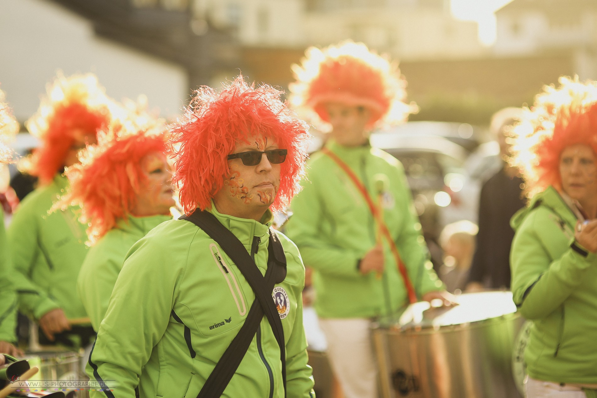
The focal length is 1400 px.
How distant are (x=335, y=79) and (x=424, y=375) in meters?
2.36

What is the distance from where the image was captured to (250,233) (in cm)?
502

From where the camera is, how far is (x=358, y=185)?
8.52 m

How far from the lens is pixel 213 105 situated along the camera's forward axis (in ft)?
16.7

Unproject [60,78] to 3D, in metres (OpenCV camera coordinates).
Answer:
(-1.59, -0.80, 9.37)

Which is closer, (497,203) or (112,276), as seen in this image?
(112,276)

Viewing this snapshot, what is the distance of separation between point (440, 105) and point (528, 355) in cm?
5681

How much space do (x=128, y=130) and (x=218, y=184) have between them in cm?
172

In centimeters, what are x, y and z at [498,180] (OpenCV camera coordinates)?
(157, -15, 1105)

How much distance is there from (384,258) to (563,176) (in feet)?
6.55

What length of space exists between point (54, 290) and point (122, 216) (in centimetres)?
159

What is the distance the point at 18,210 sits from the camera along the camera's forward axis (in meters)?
8.42

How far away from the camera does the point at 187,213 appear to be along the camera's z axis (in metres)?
5.13

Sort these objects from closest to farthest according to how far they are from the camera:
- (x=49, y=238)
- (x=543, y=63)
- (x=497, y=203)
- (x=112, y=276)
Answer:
(x=112, y=276)
(x=49, y=238)
(x=497, y=203)
(x=543, y=63)

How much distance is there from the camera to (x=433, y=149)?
88.2 feet

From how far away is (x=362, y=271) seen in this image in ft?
26.3

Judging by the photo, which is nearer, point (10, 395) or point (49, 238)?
point (10, 395)

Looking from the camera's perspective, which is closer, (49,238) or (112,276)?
(112,276)

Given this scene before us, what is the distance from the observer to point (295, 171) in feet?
18.1

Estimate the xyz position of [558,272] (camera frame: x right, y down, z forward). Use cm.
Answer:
(108, 30, 581)

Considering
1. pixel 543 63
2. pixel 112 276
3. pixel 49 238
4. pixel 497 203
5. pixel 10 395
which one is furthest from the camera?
pixel 543 63

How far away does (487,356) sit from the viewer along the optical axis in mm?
7449

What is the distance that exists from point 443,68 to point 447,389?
218ft
